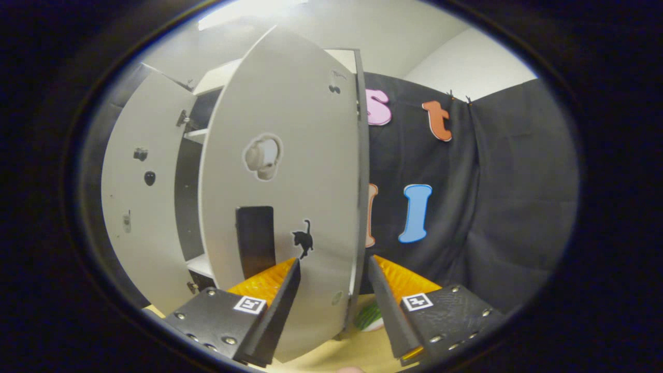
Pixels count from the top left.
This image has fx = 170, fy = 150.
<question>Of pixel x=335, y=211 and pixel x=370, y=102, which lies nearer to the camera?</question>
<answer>pixel x=335, y=211</answer>
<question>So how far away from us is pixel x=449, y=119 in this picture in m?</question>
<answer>around 0.701 m</answer>
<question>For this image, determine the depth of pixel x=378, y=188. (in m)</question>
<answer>around 0.690 m</answer>
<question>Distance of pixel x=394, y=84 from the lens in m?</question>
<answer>around 0.678 m</answer>
